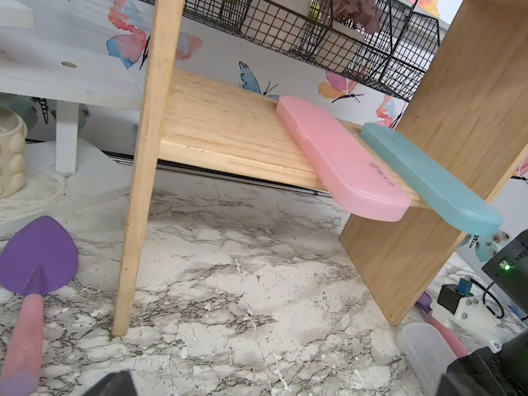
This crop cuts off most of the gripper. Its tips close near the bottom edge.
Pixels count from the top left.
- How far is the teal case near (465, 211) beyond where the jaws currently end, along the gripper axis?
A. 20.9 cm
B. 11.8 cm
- A
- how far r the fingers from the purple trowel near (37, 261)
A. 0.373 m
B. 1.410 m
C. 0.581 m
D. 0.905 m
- A
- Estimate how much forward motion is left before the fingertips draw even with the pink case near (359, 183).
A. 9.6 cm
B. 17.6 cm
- B
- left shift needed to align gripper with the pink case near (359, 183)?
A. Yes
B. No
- B
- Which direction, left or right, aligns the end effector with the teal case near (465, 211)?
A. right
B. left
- A
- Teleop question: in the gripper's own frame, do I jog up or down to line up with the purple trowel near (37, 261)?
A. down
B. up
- A
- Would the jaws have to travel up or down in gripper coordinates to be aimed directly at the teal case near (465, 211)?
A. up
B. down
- B
